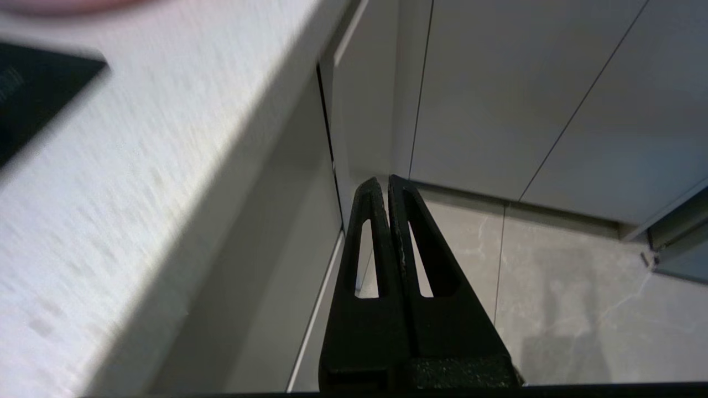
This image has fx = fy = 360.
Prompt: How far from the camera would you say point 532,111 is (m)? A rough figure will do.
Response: Roughly 0.75 m.

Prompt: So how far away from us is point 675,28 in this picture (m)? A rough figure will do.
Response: Roughly 0.55 m.

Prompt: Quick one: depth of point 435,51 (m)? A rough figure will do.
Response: Roughly 0.70 m.

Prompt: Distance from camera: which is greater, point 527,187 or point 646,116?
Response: Point 527,187.

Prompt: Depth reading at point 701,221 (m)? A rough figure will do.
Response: Roughly 0.84 m.

